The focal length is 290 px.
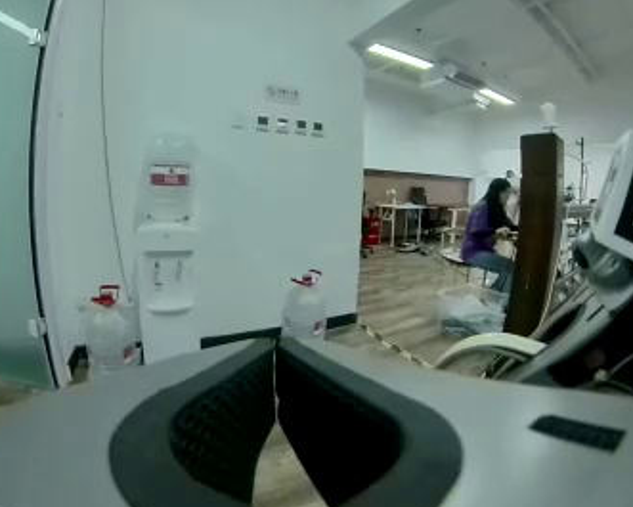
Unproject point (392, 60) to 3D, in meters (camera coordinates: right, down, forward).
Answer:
(1.185, -2.725, 3.572)

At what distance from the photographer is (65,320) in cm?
119.9

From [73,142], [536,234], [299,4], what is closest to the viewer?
[536,234]

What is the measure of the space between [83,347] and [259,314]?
1104mm

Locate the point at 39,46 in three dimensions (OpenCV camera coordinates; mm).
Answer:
(-1212, -880, 714)

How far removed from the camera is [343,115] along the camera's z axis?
1.86 metres

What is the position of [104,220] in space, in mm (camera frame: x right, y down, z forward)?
(-1123, -143, 1283)

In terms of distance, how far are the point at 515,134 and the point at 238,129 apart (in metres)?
5.89

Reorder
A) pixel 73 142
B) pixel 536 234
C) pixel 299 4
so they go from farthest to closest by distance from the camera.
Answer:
pixel 299 4
pixel 73 142
pixel 536 234

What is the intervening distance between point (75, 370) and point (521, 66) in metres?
6.90

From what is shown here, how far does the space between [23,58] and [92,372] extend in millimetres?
1547

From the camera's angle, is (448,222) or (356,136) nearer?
(356,136)

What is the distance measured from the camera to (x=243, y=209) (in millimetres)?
1662

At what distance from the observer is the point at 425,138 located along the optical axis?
4903 millimetres

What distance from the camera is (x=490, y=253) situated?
2.45 metres

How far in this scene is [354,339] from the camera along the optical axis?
2.02 m

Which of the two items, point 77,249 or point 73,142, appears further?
point 77,249

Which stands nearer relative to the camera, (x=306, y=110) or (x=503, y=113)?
(x=306, y=110)

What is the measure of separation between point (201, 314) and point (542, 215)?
69.76 inches

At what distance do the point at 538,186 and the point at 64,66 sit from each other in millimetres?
2186

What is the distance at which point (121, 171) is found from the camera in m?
1.27

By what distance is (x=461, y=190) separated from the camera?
587.5 cm

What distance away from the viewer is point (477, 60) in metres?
4.05
